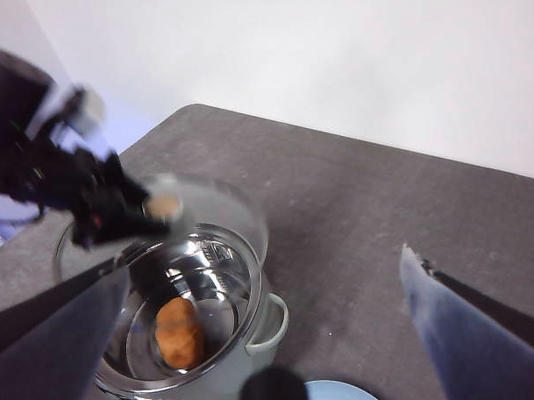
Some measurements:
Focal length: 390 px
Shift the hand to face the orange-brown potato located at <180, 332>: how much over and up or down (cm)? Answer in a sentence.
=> The in-plane displacement between the gripper axis and the orange-brown potato located at <180, 332> amounts to 10.0 centimeters left and 24.5 centimeters down.
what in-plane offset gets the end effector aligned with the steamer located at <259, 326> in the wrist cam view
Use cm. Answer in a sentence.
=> Centering the claw on the steamer located at <259, 326> means moving it 0.8 centimeters left and 20.9 centimeters down.
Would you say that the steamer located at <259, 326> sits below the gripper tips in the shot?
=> Yes.
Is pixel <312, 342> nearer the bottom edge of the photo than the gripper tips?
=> Yes.
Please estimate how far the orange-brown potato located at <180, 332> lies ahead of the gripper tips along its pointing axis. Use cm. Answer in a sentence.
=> The approach-axis offset between the TCP and the orange-brown potato located at <180, 332> is 24.7 centimeters.
